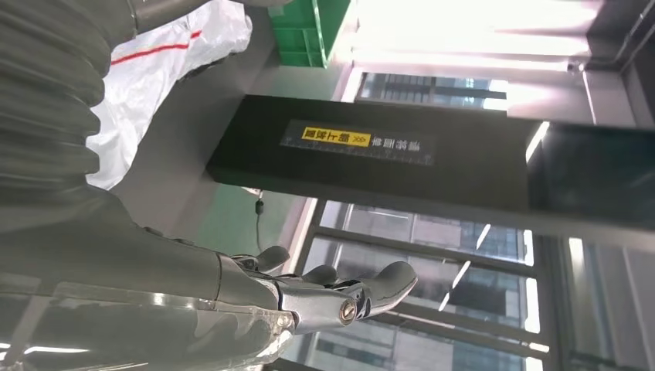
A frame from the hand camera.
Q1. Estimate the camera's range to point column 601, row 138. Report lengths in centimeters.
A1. Roughly 34.7 cm.

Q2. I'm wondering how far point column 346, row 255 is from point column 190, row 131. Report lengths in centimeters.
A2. I get 243.4 cm.

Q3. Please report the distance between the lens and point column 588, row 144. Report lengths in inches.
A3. Its depth is about 13.6 in.

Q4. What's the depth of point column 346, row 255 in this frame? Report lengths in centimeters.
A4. Its depth is about 270.5 cm.

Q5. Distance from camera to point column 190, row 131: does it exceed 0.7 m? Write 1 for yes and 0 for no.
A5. 0

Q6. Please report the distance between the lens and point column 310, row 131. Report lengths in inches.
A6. 16.4 in from the camera.

